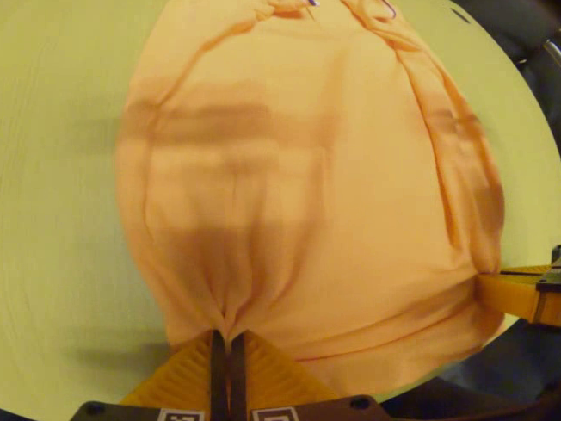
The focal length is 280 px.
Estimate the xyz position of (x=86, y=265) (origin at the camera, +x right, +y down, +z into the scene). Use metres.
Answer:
(-0.096, 0.032, 0.111)

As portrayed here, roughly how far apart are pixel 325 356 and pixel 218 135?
0.516ft

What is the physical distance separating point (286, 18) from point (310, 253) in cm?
20.4

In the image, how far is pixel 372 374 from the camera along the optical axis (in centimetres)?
15.1

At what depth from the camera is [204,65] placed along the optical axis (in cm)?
14.0

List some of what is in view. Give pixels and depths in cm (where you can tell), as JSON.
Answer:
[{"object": "orange polo shirt", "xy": [292, 182], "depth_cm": 14.4}, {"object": "pale wooden bench", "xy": [1, 182]}]

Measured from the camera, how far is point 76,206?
4.50 inches

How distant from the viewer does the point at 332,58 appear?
6.86 inches

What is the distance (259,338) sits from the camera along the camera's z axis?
0.398 feet

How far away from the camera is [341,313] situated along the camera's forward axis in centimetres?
14.3

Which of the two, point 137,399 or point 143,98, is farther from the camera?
point 143,98

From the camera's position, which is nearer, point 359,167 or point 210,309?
point 210,309

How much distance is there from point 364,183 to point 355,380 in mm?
144

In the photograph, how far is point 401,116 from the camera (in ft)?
0.61

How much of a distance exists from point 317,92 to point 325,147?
0.04 meters

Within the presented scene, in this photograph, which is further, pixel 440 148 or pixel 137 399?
pixel 440 148

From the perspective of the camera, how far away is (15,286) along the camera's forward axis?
9.3cm

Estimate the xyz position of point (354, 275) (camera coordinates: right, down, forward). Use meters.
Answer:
(0.042, 0.040, 0.148)
